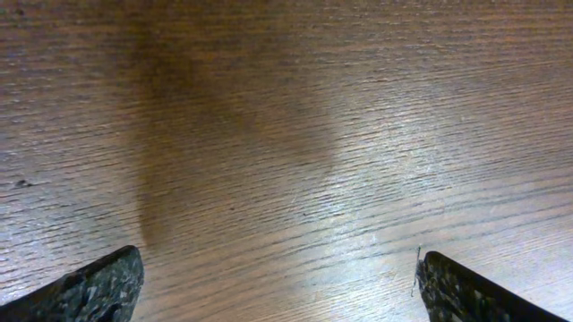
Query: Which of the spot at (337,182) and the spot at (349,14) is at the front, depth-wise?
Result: the spot at (349,14)
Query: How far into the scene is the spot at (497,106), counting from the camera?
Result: about 4.8 inches
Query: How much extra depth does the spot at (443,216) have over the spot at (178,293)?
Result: about 1.1 inches
